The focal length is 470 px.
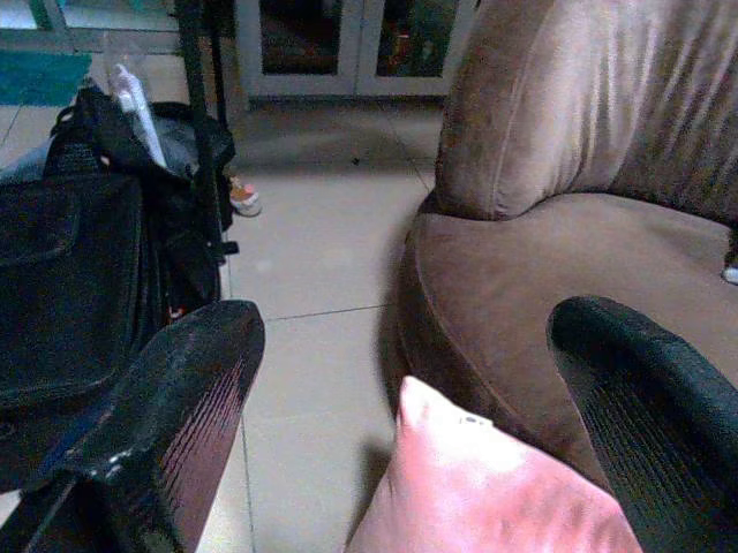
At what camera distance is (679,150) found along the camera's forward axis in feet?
2.331

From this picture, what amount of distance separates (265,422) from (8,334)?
40.1 cm

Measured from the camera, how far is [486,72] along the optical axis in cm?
55.5

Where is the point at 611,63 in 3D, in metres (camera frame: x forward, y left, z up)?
(0.633, -0.325, 0.292)

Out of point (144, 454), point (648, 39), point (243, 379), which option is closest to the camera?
point (144, 454)

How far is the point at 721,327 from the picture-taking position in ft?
1.781

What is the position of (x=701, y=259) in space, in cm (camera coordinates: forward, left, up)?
(65.0, -46.0, 2.4)

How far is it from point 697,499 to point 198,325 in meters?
0.078

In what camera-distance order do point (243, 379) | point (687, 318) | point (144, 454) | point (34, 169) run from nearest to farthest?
point (144, 454)
point (243, 379)
point (687, 318)
point (34, 169)

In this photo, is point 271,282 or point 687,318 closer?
point 687,318

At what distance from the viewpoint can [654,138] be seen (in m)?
0.709

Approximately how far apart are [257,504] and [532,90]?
0.712m

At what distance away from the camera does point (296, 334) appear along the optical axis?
37.20 inches

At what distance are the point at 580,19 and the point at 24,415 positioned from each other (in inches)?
33.56

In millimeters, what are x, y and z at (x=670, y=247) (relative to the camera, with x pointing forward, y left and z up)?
(662, -423, 43)

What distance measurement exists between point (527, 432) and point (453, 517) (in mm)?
118

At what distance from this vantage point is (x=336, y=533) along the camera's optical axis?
2.342 feet

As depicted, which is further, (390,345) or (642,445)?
(390,345)

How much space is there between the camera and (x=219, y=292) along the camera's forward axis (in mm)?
885

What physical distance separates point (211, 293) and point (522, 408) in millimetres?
611

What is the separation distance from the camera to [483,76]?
1.825ft

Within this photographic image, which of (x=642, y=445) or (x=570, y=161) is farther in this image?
(x=570, y=161)

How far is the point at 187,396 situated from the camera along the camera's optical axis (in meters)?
0.064
